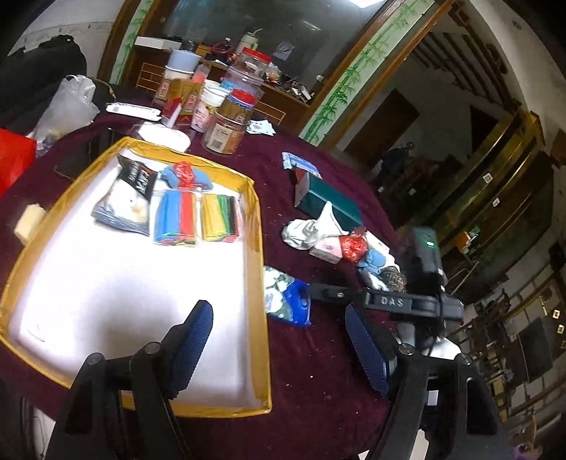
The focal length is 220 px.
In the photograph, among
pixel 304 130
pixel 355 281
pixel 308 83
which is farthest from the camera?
pixel 304 130

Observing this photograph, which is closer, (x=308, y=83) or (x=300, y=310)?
(x=300, y=310)

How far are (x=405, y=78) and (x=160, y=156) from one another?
17.194 ft

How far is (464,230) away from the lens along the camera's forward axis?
1.82 meters

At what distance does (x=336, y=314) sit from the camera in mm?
302

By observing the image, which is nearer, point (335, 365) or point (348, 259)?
point (335, 365)

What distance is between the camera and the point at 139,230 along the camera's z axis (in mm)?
207

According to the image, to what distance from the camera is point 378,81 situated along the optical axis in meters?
1.06

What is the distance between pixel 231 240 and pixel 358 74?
1460 mm

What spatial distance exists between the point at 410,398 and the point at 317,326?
9.24 inches

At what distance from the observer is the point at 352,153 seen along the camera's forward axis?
474.0cm

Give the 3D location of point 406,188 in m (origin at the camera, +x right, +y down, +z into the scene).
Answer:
(1.992, -0.697, 3.166)

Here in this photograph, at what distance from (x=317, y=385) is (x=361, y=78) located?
62.55 inches

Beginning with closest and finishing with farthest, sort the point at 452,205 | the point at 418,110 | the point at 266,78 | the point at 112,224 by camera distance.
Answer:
the point at 112,224 → the point at 266,78 → the point at 452,205 → the point at 418,110

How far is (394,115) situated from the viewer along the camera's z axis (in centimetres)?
403.9

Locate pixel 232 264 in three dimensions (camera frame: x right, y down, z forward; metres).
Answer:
(-0.060, 0.041, 0.256)

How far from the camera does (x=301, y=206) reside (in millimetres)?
428

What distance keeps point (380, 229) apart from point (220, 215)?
514mm

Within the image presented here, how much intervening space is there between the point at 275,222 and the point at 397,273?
0.866 feet

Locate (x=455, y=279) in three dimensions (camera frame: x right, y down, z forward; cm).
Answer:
(231.2, 61.6, 224.1)

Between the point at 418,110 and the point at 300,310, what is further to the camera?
the point at 418,110

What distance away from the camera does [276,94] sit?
111.1 centimetres

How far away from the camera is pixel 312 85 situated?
1205mm
